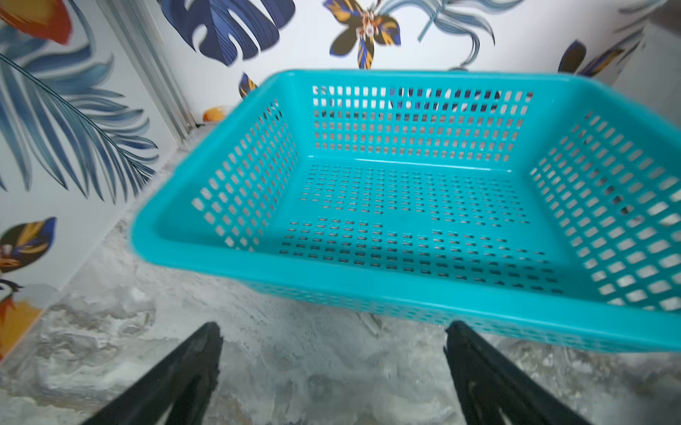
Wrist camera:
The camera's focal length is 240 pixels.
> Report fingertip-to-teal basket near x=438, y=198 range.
8.6in.
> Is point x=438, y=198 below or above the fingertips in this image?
Above.
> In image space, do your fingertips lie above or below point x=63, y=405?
Above.
